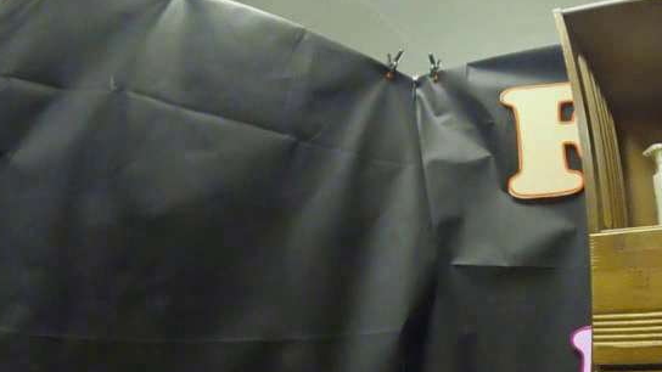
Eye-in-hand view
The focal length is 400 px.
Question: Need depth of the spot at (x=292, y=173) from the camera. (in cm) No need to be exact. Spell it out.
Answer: sixty-one centimetres

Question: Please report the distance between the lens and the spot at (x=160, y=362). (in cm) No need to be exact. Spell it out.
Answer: thirty-eight centimetres

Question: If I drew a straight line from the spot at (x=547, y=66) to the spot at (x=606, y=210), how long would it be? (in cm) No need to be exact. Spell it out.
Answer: fifty-eight centimetres

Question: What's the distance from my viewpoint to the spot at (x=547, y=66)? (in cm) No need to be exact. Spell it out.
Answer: seventy-nine centimetres

